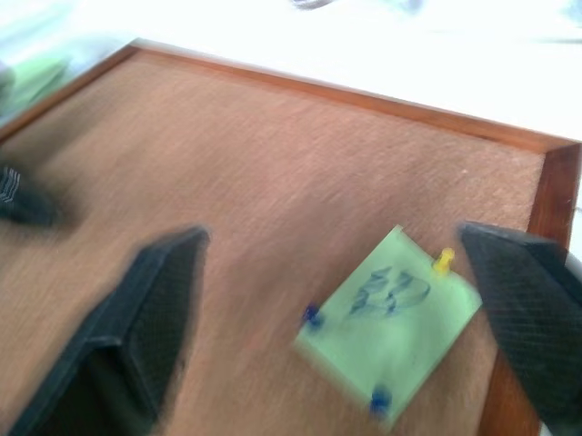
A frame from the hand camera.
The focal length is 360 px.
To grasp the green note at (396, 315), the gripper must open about 2 inches.
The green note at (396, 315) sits 6 inches from the camera.
